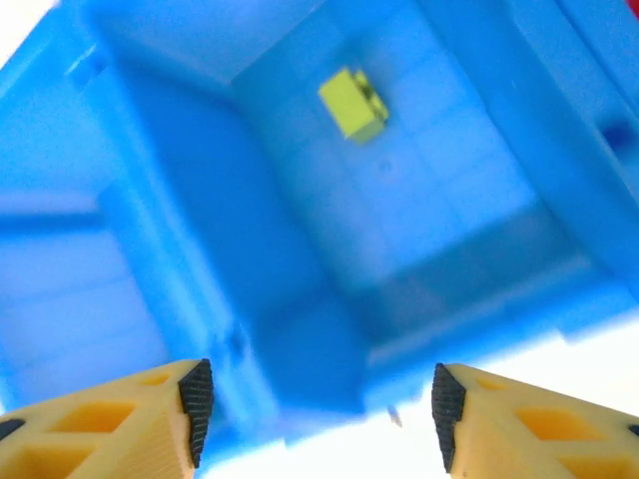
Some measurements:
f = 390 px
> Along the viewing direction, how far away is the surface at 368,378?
Approx. 200 mm
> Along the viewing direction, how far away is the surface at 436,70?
Approx. 223 mm
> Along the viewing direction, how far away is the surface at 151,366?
Approx. 287 mm
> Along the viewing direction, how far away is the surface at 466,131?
Approx. 221 mm
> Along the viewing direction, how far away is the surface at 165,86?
Approx. 199 mm
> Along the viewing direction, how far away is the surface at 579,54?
Approx. 109 mm
